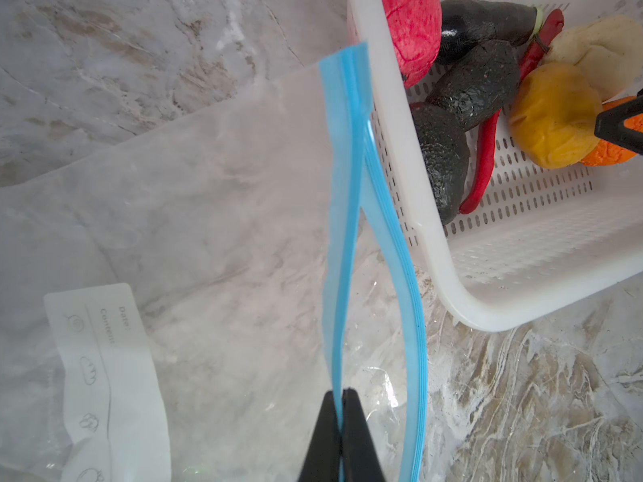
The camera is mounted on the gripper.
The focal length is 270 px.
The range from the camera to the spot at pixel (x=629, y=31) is 22.5 centimeters.
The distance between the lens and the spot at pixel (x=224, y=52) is 23.0 centimeters.
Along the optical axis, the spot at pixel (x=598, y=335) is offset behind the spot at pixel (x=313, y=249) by 5.3 centimeters.
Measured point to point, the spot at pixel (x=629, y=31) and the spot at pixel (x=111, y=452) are 50.6 centimeters apart.
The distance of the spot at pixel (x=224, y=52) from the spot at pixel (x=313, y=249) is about 16.4 centimeters.
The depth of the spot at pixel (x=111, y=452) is 18.4 centimeters.
